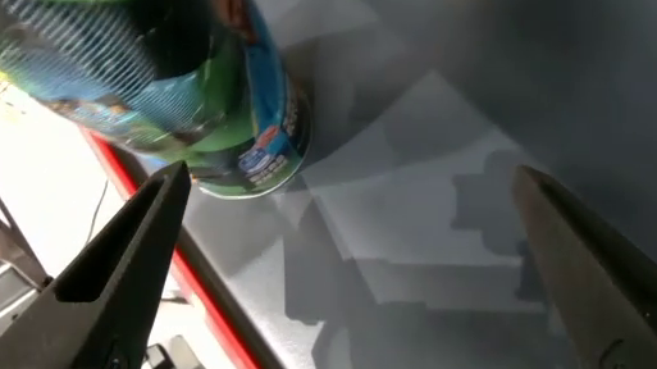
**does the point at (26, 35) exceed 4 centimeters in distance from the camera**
yes

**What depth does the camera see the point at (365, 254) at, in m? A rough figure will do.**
0.19 meters

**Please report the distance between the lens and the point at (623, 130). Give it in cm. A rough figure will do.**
19 centimeters

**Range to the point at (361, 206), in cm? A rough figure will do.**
20 centimeters

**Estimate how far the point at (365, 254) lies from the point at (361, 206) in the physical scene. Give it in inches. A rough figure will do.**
1 inch

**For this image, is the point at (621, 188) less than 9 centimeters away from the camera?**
no

